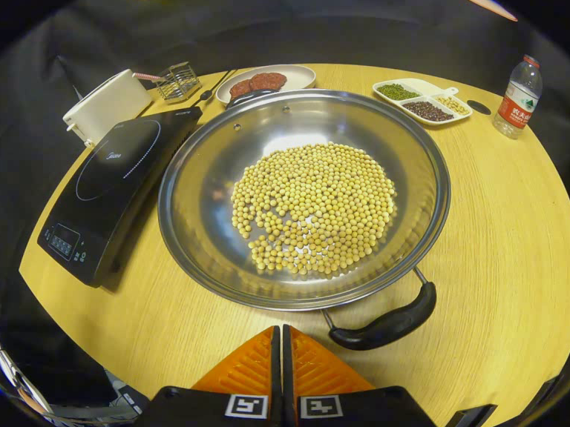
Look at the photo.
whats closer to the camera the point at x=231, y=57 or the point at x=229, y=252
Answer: point at x=229, y=252
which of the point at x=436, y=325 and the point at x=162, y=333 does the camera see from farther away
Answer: point at x=162, y=333
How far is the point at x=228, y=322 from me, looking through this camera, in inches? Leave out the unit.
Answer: 8.1
